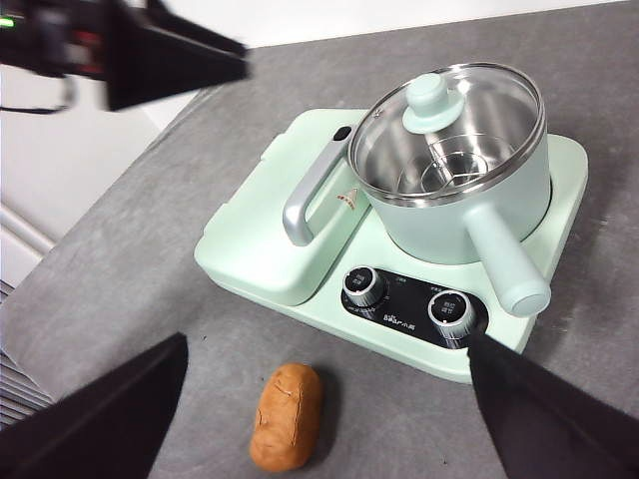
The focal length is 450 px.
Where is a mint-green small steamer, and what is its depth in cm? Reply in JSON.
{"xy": [450, 235], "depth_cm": 35.5}
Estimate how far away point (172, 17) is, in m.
0.296
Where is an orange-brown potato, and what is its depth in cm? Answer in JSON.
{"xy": [286, 416], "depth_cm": 37.7}
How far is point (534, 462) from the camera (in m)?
0.090
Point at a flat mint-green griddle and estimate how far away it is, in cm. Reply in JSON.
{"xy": [261, 239], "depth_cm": 46.4}
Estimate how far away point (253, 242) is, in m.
0.467
